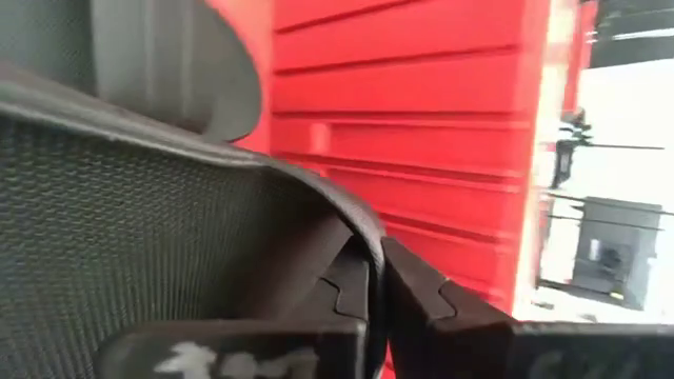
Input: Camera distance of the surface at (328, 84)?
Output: 23.6 cm.
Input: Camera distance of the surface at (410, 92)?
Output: 19.8 cm.
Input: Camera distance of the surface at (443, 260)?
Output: 19.7 cm.
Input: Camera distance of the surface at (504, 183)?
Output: 17.1 cm.
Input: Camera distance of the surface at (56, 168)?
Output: 7.7 cm.
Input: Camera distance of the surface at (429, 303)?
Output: 6.4 cm.
